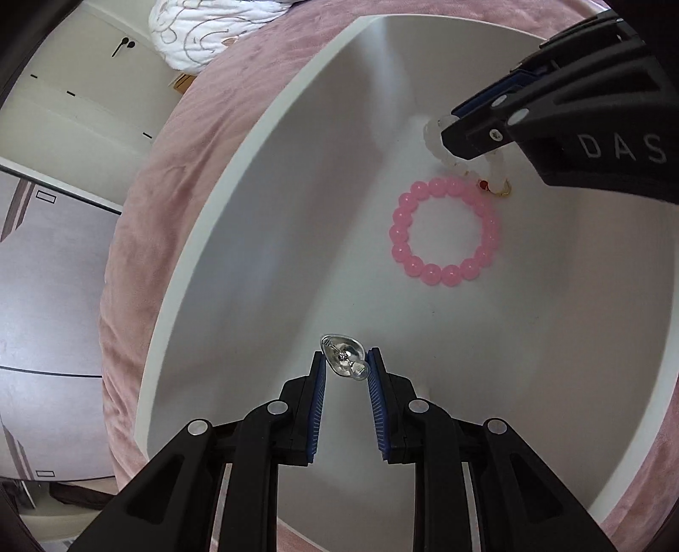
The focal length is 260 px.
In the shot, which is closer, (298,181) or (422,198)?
(298,181)

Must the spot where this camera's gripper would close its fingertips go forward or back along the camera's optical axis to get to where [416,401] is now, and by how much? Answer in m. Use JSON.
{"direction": "back", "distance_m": 0.053}

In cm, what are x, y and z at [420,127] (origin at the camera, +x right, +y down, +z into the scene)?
(6.3, -13.3, 17.2)

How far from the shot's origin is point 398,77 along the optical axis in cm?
13.2

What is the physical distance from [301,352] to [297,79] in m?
0.164

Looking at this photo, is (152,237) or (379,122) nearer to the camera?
(379,122)

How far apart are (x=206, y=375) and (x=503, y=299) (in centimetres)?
16.8

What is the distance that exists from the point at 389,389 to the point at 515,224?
0.430 ft

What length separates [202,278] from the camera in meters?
0.094

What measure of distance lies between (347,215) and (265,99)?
230 millimetres

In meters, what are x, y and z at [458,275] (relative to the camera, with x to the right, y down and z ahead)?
(0.069, -0.011, 0.145)

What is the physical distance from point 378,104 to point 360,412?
196mm

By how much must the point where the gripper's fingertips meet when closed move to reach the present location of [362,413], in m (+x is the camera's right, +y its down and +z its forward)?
(0.013, 0.041, 0.021)

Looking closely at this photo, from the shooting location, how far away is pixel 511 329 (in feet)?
0.423

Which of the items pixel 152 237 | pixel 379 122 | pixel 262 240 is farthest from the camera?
pixel 152 237

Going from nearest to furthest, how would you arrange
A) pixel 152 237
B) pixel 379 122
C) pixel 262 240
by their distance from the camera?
pixel 262 240 → pixel 379 122 → pixel 152 237

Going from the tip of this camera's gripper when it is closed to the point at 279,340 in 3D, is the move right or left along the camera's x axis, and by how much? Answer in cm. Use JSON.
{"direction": "left", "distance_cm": 3.8}

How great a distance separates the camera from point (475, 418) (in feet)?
0.416

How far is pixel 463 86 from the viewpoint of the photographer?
12.0 centimetres

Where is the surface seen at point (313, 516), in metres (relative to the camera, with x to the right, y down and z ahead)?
(-0.021, 0.169, 0.143)

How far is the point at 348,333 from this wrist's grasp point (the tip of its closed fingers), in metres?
0.035

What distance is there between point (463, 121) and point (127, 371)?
0.380 metres

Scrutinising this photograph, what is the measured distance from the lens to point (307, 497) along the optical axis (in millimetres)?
149

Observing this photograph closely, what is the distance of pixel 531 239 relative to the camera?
0.429 ft

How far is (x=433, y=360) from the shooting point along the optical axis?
0.143 meters

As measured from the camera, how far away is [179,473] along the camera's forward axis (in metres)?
0.049

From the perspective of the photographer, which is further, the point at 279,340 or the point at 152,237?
the point at 152,237
